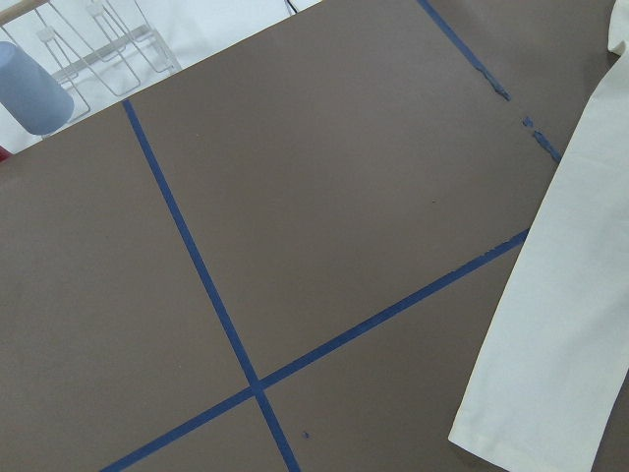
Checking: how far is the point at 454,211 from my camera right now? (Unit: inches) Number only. 19.5
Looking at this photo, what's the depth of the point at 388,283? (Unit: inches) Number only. 18.7
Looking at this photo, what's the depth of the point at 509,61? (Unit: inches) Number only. 21.7
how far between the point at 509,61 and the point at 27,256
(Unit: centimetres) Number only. 61.5
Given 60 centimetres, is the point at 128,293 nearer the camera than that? yes
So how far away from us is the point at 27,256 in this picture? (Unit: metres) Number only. 0.526
